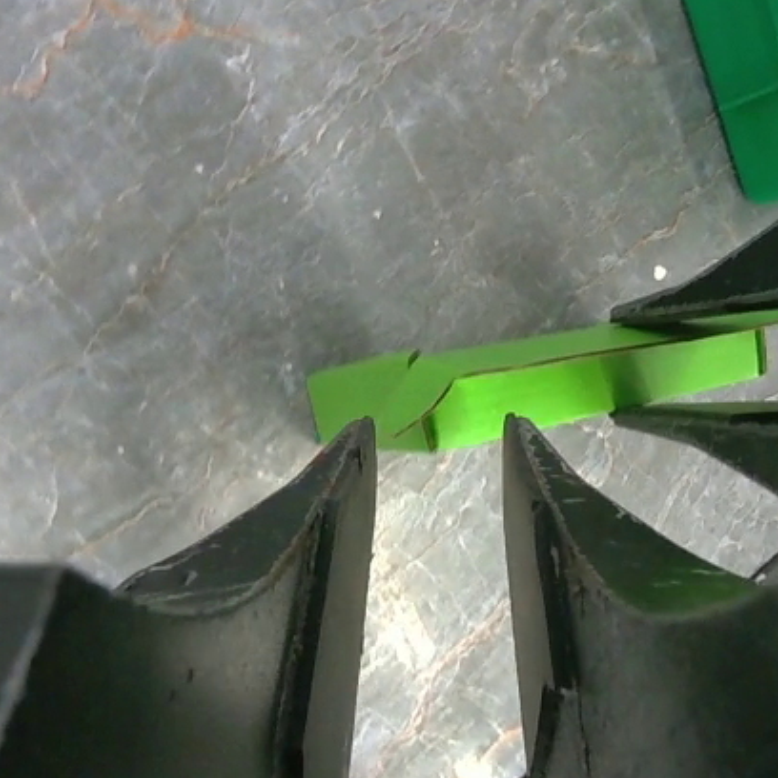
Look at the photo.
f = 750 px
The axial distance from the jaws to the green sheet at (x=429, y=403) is 2.6 cm.
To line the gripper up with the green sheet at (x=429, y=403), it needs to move 0.2 cm left.
